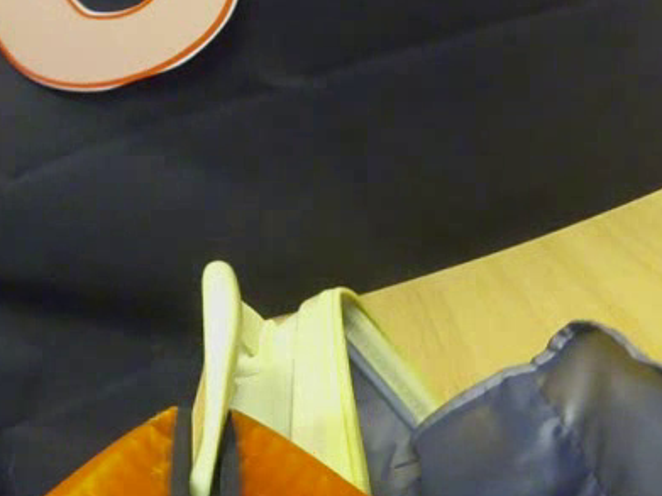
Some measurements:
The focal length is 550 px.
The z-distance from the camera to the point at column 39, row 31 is 459 millimeters.
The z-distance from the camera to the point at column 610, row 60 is 567 millimeters.
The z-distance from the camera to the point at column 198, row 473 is 110 millimeters.
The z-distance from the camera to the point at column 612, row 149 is 645 millimeters.
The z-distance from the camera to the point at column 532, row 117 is 603 millimeters.
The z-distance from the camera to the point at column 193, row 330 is 756 millimeters.
